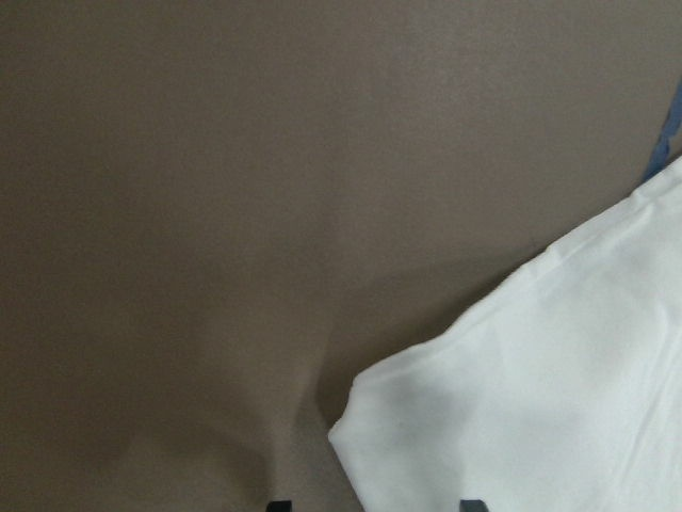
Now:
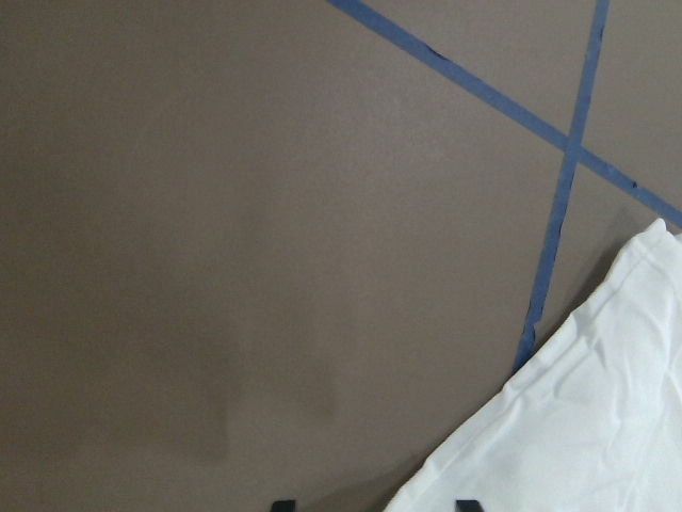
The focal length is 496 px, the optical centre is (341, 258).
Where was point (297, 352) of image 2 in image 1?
[434, 96]
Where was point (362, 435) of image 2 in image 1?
[489, 204]
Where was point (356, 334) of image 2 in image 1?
[494, 94]
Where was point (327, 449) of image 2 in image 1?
[453, 208]
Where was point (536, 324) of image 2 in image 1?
[671, 138]
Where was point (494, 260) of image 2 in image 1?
[640, 56]
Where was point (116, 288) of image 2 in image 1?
out of view
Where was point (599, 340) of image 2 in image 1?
out of view
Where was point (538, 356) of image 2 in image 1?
[672, 168]
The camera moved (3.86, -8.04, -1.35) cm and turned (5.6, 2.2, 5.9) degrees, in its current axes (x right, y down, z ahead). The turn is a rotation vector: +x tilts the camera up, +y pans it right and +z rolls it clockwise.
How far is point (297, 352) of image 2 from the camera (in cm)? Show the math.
Match in image 1: (434, 96)
Lens distortion: small
Corrected for the turn = (434, 96) rotated by (-5.6, -2.2, -5.9) degrees = (398, 141)
Shift in y = 141 - 352 = -211 px
Pixels from centre = 141 - 258 = -117 px
Depth = (focal length · move down - pixels from centre · move ahead) / shift = (496 · (-8.04) - (-117) · (-1.35)) / (-211) = (-3987.84 - 157.95) / (-211) = -4145.79 / (-211) = 19.6 cm
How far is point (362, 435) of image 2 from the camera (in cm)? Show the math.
Match in image 1: (489, 204)
Lens distortion: small
Corrected for the turn = (489, 204) rotated by (-5.6, -2.2, -5.9) degrees = (464, 239)
Shift in y = 239 - 435 = -196 px
Pixels from centre = 239 - 258 = -19 px
Depth = (focal length · move down - pixels from centre · move ahead) / shift = (496 · (-8.04) - (-19) · (-1.35)) / (-196) = (-3987.84 - 25.65) / (-196) = -4013.49 / (-196) = 20.5 cm
